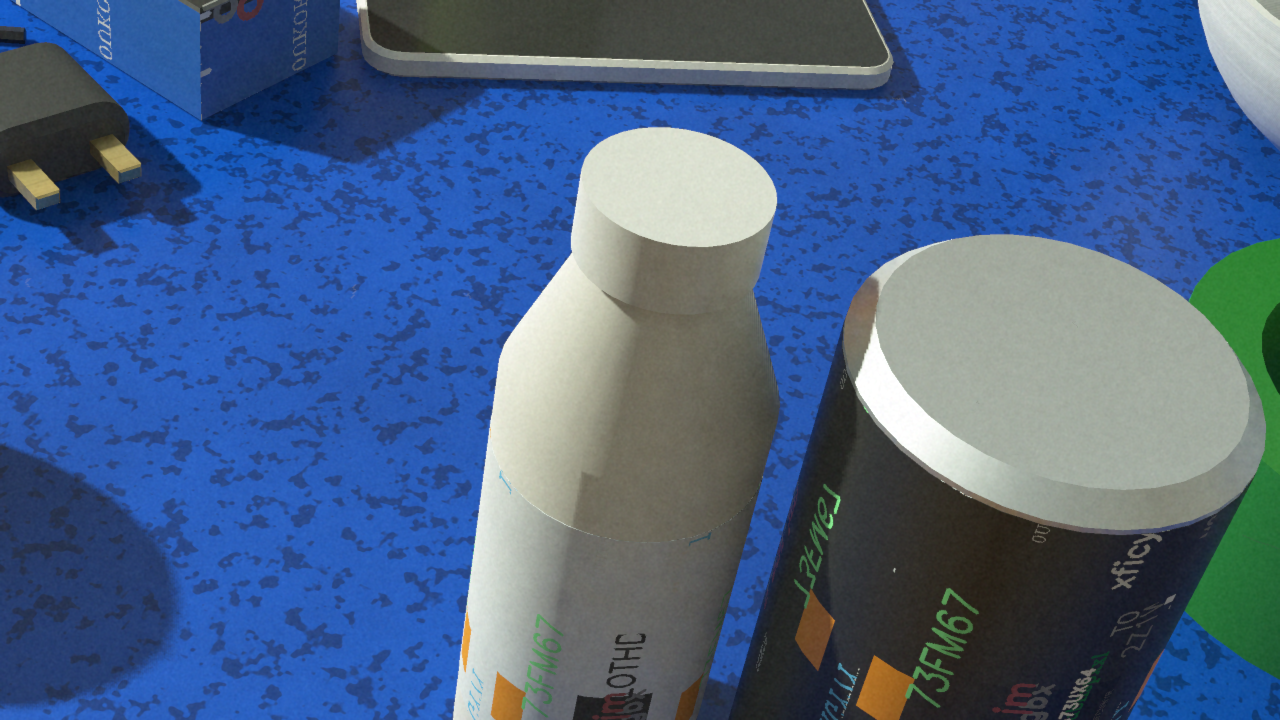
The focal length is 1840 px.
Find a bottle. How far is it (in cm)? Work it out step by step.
Location: (626, 444)
Endpoints: (492, 414), (769, 450)
Apparent size = √((769 - 492)² + (450 - 414)²) = 279 px
Real size ≈ 4.5 cm
Distance = focal length × real size / apparent size = 1840 × 4.5 / 279 = 29.7 cm
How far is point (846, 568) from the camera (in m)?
0.28
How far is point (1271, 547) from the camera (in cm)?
38.8
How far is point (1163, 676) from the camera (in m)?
0.40
